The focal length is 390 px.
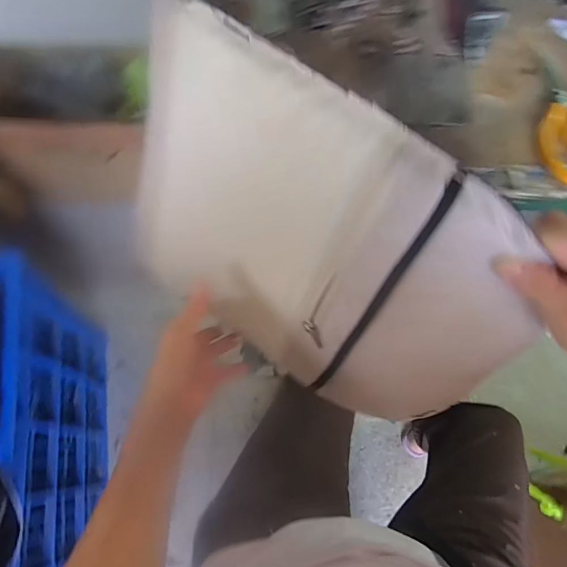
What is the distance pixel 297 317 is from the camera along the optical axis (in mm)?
341

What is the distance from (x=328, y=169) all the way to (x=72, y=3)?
4.937 feet

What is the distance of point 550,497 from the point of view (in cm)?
56.6

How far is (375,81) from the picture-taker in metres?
0.438

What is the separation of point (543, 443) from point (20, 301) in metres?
1.196

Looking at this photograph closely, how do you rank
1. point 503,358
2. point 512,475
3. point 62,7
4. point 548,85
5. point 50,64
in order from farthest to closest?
point 62,7 > point 50,64 > point 512,475 > point 548,85 > point 503,358

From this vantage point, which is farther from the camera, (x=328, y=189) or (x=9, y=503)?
(x=9, y=503)

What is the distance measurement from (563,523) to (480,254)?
0.542m

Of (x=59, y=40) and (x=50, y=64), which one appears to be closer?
(x=50, y=64)

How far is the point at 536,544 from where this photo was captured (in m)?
0.593

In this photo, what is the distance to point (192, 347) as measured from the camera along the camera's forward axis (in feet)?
1.046

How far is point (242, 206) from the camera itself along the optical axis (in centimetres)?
33.1

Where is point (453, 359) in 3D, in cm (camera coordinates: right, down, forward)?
(14.6, 6.6, 33.1)

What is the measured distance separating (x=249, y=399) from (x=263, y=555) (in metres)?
0.189

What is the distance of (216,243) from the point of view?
0.360 meters

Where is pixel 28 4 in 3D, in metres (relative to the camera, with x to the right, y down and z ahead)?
(-0.768, -0.842, 1.248)

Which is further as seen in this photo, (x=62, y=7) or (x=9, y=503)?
(x=62, y=7)

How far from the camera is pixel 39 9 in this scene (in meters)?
1.270

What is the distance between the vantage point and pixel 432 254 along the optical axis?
25.7cm

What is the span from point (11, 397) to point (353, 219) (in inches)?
25.26

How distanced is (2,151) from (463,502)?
1119mm

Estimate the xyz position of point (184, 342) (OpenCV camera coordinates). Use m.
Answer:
(-0.079, 0.048, 0.318)

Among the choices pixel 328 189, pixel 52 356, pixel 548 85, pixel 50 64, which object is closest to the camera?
pixel 328 189
